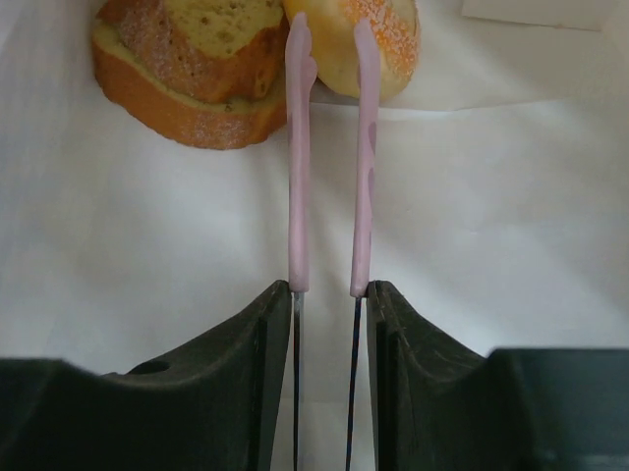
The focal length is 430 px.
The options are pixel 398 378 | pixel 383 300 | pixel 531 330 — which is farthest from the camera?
pixel 531 330

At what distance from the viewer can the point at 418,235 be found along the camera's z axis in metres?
0.23

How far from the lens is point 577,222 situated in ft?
0.75

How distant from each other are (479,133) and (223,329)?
19.8 cm

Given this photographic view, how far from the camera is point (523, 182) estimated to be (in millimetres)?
233

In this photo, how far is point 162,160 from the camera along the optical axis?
0.23m

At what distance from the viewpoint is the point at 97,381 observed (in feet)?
0.14

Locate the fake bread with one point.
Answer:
(191, 69)

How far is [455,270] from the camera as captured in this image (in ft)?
0.73

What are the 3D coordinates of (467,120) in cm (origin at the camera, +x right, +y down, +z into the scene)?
(8.9, -6.7, 24.1)

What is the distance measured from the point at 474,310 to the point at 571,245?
0.226 ft

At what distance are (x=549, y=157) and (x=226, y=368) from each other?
0.23m

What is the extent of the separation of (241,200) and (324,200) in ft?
0.14

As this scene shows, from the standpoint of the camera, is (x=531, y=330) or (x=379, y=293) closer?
(x=379, y=293)

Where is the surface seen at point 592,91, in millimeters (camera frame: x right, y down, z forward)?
(168, -88, 244)

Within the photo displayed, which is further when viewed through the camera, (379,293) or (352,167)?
(352,167)

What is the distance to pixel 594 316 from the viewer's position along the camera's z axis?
0.22m

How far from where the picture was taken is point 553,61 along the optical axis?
0.25 meters
